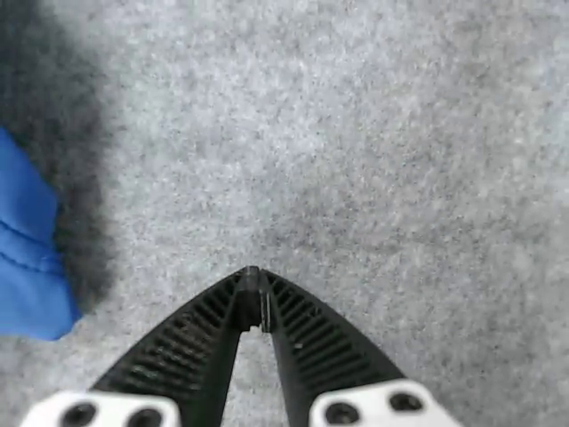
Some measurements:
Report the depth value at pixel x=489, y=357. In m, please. 0.143 m
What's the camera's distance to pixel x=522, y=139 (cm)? 14.0 cm
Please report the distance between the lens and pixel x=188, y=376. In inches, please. 3.3 in
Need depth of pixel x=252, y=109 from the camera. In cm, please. 13.8 cm
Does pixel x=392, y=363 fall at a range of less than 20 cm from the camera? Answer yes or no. yes
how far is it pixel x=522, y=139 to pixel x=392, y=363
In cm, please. 9.9 cm
